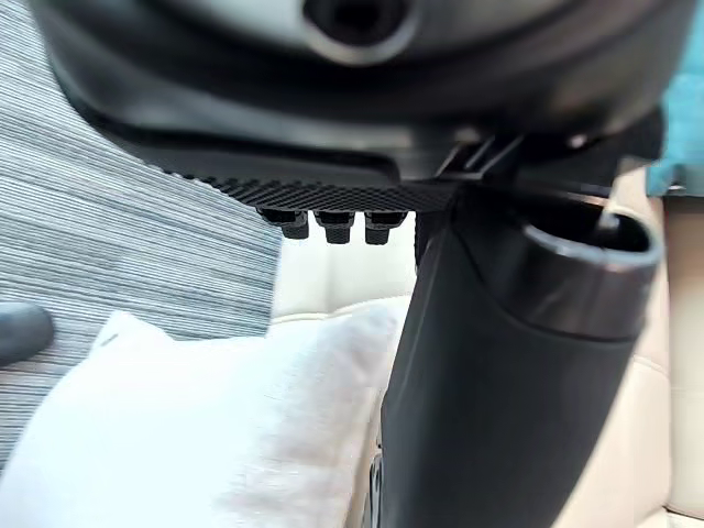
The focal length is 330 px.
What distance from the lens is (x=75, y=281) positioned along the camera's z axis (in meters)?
0.471

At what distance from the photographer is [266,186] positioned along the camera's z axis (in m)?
0.070

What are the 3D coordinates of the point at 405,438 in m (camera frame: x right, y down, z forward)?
(0.008, 0.035, 0.072)

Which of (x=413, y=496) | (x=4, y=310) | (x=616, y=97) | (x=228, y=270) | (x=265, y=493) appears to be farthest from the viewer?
(x=228, y=270)

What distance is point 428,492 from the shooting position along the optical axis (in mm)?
66

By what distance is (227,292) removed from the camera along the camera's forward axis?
0.611m

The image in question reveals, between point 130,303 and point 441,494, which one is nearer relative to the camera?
point 441,494

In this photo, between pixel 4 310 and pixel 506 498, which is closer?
pixel 506 498

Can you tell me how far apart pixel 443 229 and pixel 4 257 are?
1.960 ft

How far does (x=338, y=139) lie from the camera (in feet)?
0.168

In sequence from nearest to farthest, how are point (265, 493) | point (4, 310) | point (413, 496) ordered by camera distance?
point (413, 496) → point (265, 493) → point (4, 310)

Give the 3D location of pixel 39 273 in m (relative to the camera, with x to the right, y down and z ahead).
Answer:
(-0.448, -0.011, 0.443)

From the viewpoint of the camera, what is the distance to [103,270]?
1.630ft

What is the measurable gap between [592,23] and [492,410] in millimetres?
58

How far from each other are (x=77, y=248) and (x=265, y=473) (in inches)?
20.47

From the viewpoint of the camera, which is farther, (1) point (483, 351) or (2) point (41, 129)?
(2) point (41, 129)

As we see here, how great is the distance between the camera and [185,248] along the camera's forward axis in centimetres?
57.4

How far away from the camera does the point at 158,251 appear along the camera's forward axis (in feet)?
1.796

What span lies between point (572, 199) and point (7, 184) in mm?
643

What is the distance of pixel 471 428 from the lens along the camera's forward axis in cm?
6.0

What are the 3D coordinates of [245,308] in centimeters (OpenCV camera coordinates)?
(-23.2, 5.2, 62.8)

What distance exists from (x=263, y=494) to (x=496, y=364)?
136 mm

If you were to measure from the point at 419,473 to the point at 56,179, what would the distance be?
636 mm
